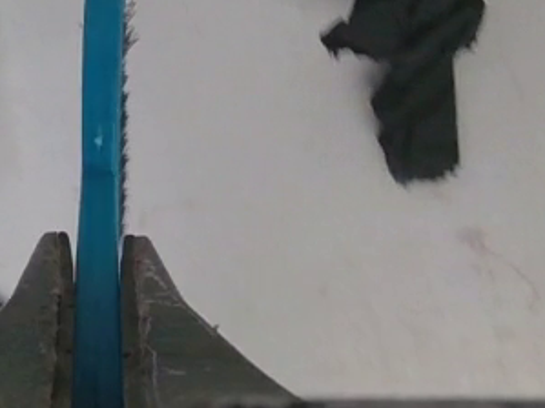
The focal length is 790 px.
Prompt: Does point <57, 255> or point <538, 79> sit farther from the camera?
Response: point <538, 79>

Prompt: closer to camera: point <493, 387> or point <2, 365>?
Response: point <2, 365>

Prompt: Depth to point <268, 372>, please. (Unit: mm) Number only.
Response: 359

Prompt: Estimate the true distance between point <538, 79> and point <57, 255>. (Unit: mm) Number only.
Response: 243

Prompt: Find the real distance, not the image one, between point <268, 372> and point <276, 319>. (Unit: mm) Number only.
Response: 25

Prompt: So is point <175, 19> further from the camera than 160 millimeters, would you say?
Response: yes

